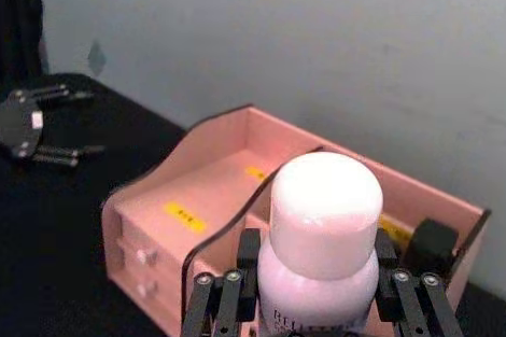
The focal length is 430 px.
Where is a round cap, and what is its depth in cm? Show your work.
Location: (326, 197)
Edge pixels: (322, 279), (328, 153)
Apparent size = sqrt((328 - 322)^2 + (279 - 153)^2) = 126 px
Real size: about 3.7 cm
Depth = focal length * real size / apparent size = 430 * 3.7 / 126 = 12.6 cm
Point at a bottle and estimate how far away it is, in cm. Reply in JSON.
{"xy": [317, 255], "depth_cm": 11.9}
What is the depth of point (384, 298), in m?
0.135
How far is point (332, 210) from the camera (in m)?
0.115
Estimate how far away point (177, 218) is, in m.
0.379
